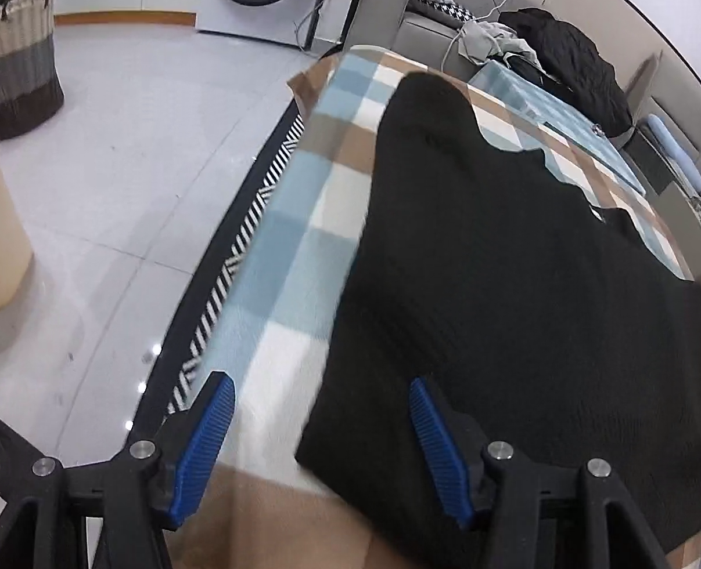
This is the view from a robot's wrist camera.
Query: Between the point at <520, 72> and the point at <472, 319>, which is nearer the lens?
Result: The point at <472, 319>
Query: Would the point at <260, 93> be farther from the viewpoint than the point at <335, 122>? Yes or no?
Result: Yes
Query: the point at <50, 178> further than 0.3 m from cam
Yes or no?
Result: Yes
